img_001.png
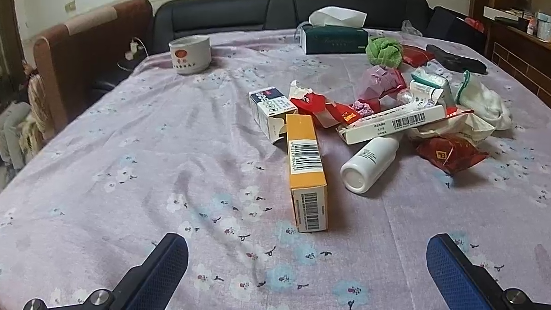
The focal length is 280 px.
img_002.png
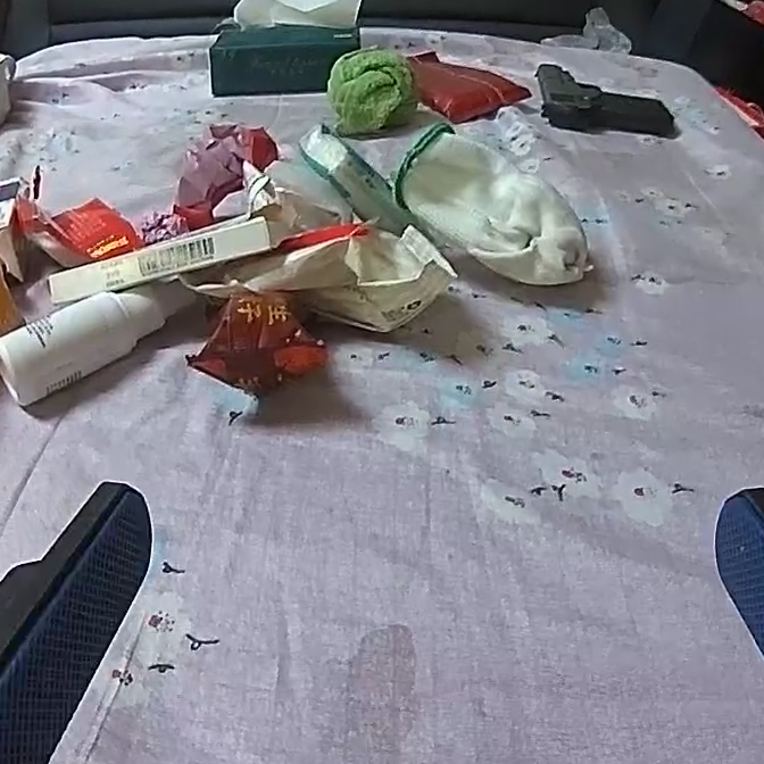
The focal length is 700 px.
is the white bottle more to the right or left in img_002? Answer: left
